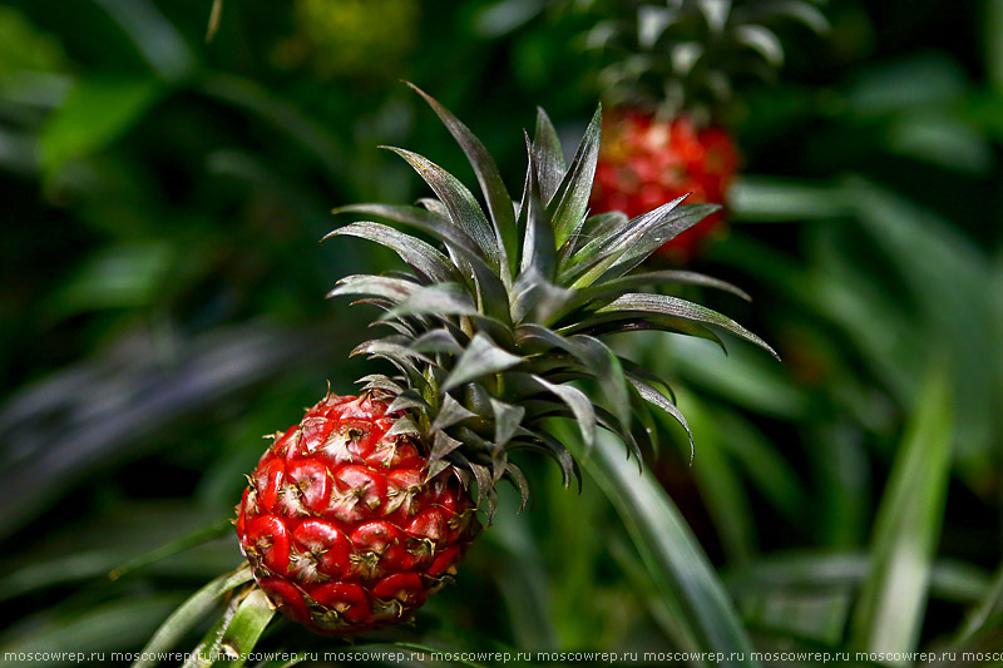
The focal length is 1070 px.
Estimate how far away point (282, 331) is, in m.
0.550
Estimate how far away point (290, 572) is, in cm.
31.6
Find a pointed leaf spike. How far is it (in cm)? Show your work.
Position in the image: (485, 181)
Opposite edges: (410, 83), (513, 273)
Size in pixels = sqrt((513 - 410)^2 + (273 - 83)^2) = 216 px
True size: about 6.5 cm
Depth = focal length * true size / size in pixels = 1070 * 6.5 / 216 = 32.2 cm
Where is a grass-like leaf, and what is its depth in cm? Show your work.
Position in the image: (908, 527)
Opposite edges: (880, 649), (943, 366)
Size in pixels = sqrt((943 - 880)^2 + (649 - 366)^2) = 290 px
True size: about 12.7 cm
Depth = focal length * true size / size in pixels = 1070 * 12.7 / 290 = 46.9 cm
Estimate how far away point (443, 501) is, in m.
0.327
